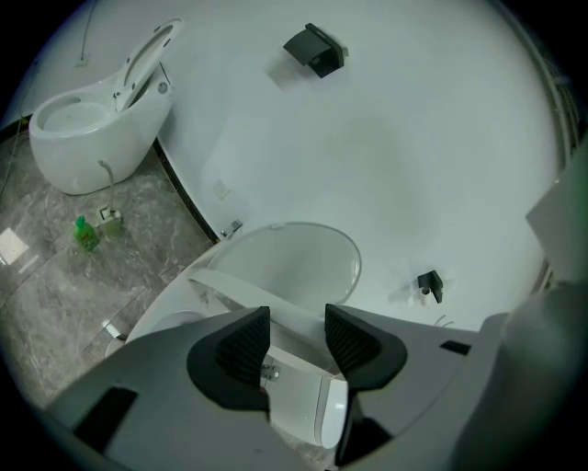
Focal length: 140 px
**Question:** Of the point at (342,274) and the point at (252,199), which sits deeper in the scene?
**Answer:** the point at (252,199)

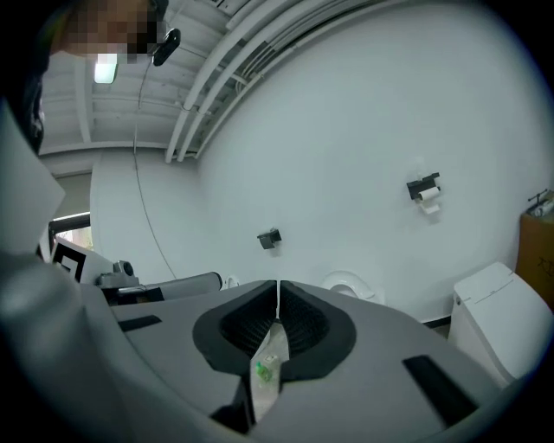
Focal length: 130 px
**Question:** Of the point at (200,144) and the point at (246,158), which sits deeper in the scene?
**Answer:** the point at (200,144)

